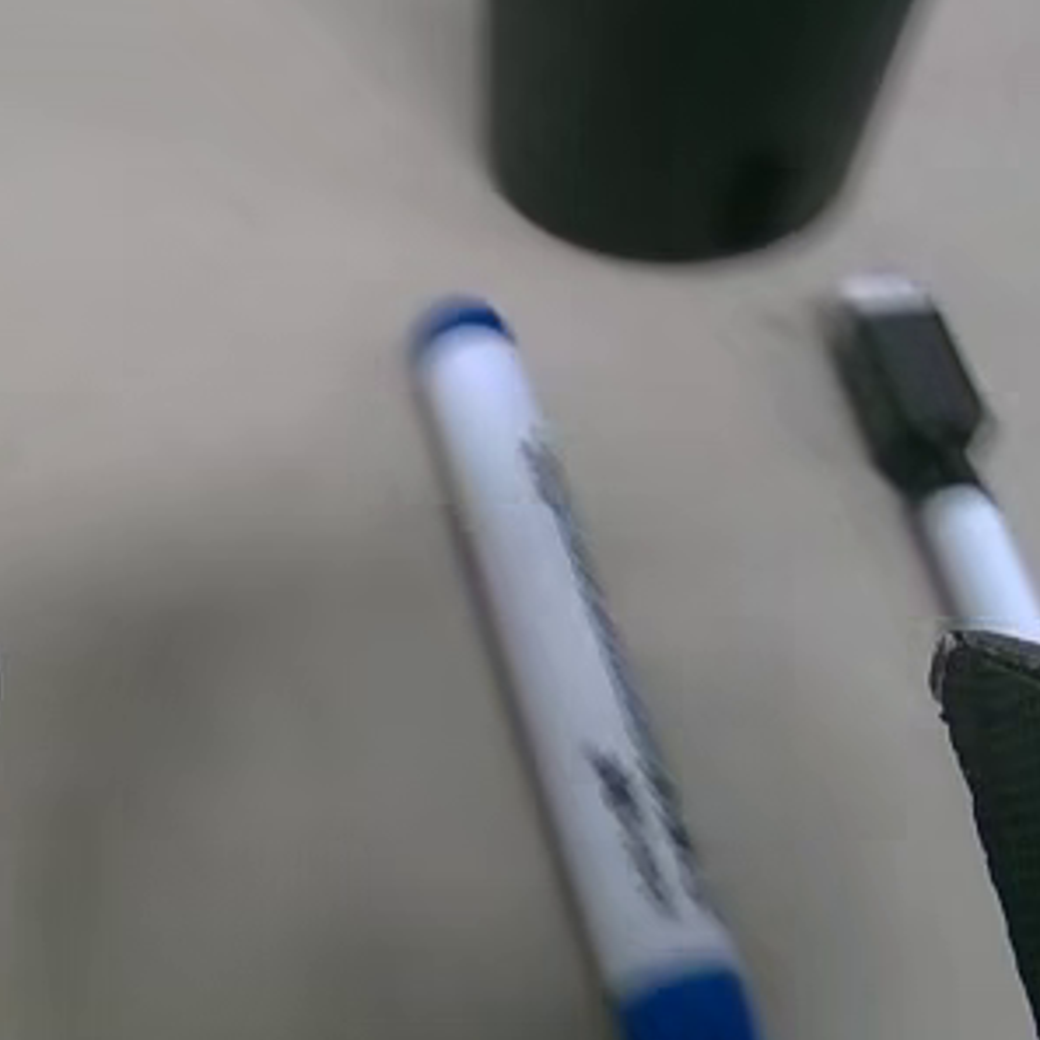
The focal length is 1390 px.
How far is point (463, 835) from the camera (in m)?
0.16
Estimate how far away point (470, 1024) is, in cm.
14.4
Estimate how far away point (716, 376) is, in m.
0.19
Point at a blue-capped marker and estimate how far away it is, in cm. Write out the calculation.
Location: (597, 810)
Edges: (550, 838), (672, 795)
Size in the image = sqrt((672 - 550)^2 + (838 - 795)^2) = 129 px
True size: about 1.3 cm
Depth = focal length * true size / size in the image = 1390 * 1.3 / 129 = 14.0 cm
